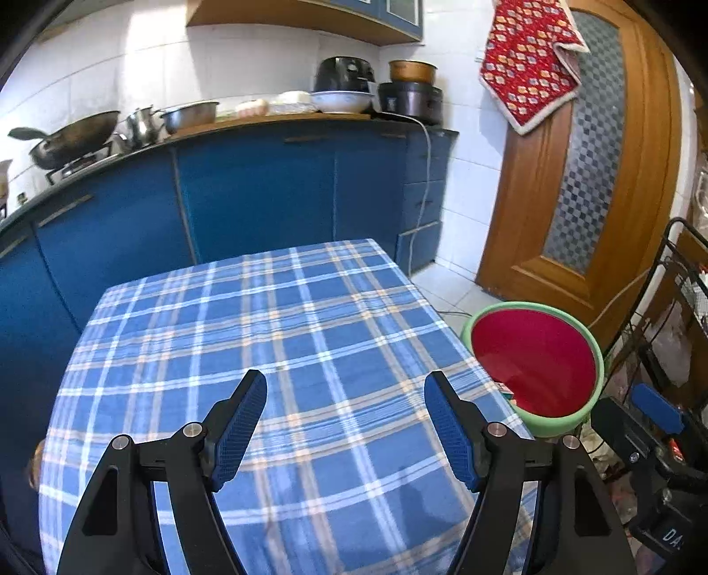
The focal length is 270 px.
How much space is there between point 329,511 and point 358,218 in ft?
3.078

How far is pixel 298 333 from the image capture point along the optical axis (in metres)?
0.324

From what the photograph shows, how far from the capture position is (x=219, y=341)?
0.310 m

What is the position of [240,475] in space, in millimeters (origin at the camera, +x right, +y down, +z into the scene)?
(-91, 146, 185)

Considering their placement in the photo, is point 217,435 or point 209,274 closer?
point 217,435

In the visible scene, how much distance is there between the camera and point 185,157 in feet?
1.552

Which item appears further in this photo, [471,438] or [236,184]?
[236,184]

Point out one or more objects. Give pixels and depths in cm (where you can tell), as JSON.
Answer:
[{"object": "wooden door", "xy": [584, 177]}, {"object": "blue checked tablecloth", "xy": [248, 336], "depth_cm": 31.7}]

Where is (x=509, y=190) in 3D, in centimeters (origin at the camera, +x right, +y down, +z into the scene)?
(73.5, -51.2, 101.3)

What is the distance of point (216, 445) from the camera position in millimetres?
65

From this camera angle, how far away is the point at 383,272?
434 mm

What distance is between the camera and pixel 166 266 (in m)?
0.567

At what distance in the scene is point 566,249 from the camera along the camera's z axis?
0.942m

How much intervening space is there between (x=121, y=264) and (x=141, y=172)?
0.217 metres

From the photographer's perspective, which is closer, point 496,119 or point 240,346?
point 240,346

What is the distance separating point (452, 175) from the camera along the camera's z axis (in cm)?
125.3

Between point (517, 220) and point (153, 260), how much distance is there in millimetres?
1385

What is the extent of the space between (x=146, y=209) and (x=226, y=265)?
278 mm
